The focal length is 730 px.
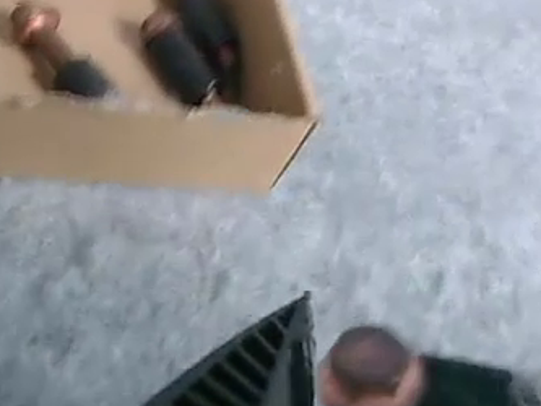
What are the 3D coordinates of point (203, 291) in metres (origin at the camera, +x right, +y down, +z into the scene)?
(-0.025, 0.033, 0.280)

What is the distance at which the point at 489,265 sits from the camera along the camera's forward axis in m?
0.347

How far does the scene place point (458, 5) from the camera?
0.479 m

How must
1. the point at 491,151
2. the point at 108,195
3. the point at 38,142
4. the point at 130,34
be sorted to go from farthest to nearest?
the point at 491,151 → the point at 130,34 → the point at 108,195 → the point at 38,142

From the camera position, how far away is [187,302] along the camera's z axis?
27.4 centimetres

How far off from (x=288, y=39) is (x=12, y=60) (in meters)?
0.109

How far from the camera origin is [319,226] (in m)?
0.320

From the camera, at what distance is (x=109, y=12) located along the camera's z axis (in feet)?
1.129

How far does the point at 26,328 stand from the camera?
24.8 centimetres

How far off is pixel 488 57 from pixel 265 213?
0.223m

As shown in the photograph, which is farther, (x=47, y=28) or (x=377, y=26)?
(x=377, y=26)

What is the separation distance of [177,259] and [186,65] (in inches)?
3.49

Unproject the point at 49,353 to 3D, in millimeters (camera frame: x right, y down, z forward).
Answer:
(-70, 48, 245)

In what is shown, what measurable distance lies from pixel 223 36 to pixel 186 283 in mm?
122

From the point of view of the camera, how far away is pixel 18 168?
10.71 inches

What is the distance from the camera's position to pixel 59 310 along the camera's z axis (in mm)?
255

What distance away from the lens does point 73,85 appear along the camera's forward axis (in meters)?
0.292

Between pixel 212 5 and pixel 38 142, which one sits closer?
pixel 38 142

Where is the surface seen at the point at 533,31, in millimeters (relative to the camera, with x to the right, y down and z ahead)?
(185, -121, 501)

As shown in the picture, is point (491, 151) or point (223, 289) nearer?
point (223, 289)

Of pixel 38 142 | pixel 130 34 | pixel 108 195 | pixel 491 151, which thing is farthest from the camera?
pixel 491 151

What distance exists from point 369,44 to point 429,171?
0.089 metres

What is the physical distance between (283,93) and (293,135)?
0.024m
